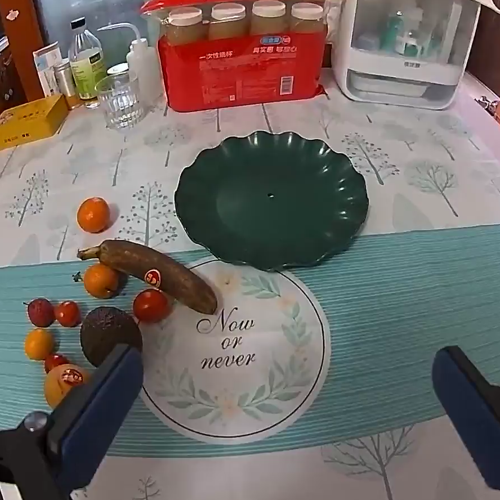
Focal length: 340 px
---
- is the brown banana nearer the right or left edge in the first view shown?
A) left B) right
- A)
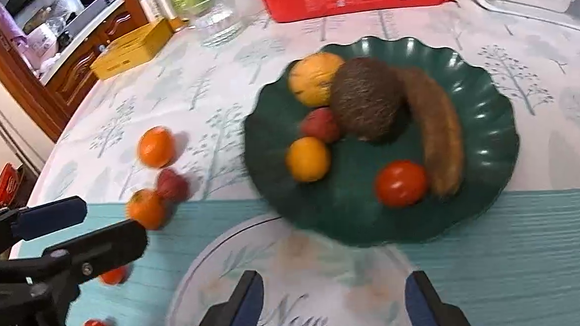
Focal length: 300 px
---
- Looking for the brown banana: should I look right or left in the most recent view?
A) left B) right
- B)
